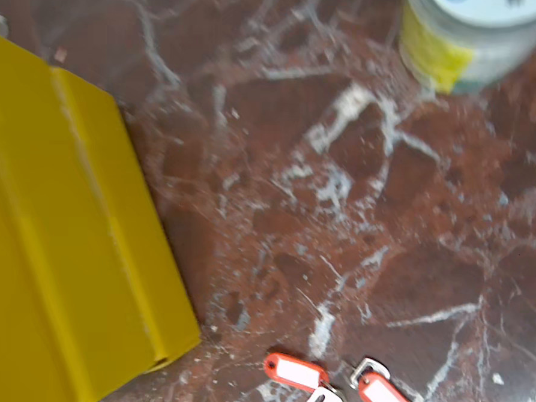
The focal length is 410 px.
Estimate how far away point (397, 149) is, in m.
0.280
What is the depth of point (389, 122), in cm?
28.0
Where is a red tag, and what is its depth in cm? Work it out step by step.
Location: (287, 369)
Edges: (264, 362), (328, 383)
Size in pixels = sqrt((328 - 264)**2 + (383 - 362)**2) = 67 px
Actual size ~ 5.0 cm
Depth = focal length * actual size / size in pixels = 410 * 5.0 / 67 = 30.6 cm
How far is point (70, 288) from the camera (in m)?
0.211
